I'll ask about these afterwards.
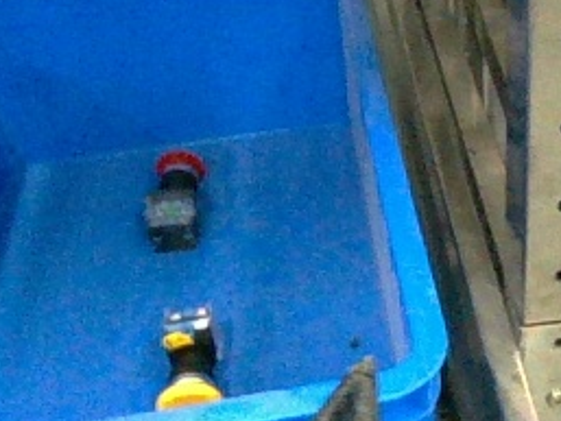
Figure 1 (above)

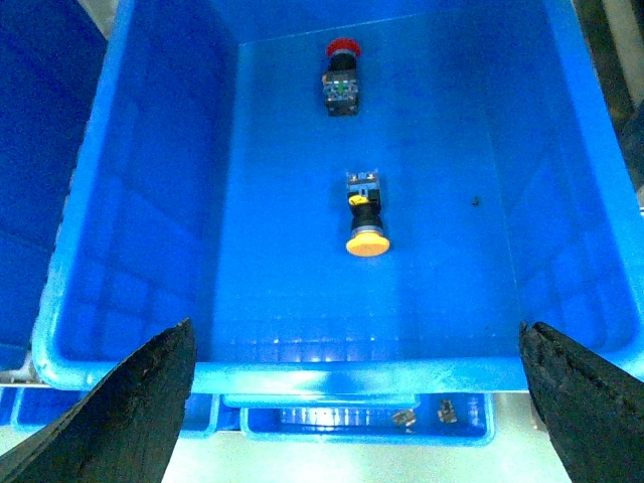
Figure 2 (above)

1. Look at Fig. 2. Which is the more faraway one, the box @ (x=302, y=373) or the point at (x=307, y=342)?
point at (x=307, y=342)
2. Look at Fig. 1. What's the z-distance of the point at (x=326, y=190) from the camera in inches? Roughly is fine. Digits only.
28
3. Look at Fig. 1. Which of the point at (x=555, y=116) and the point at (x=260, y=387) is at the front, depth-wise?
point at (x=555, y=116)
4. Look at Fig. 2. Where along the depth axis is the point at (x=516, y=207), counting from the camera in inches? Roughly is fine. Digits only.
13
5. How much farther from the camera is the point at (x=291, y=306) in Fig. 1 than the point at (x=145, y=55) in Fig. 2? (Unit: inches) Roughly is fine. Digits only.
11
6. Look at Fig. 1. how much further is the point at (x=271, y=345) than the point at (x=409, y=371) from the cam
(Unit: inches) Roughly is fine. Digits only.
9
